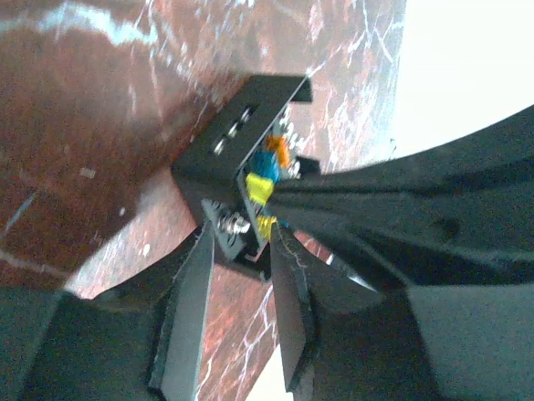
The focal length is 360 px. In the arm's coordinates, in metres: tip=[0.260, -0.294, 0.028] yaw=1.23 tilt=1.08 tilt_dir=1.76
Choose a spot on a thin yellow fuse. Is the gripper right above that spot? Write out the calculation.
Thin yellow fuse: at (258, 186)
Going straight down, the gripper lands at: (170, 207)
Gap right in the image ≈ 0.023 m
Gap up in the image ≈ 0.009 m
Image right, in the arm's axes = (cos(yaw), sin(yaw)) = (cos(1.23), sin(1.23)) = (0.334, 0.942)
Image up, in the arm's axes = (-sin(yaw), cos(yaw)) = (-0.942, 0.334)
Move = gap right × image right + gap up × image up = 0.023 × (0.334, 0.942) + 0.009 × (-0.942, 0.334) = (-0.001, 0.025) m
Goal = tip + move = (0.260, -0.294) + (-0.001, 0.025) = (0.259, -0.269) m
Length of the move = √((-0.001)² + 0.025²) = 0.025 m
Lined up (within 0.02 m)? 0.025 ≥ 0.02, so no
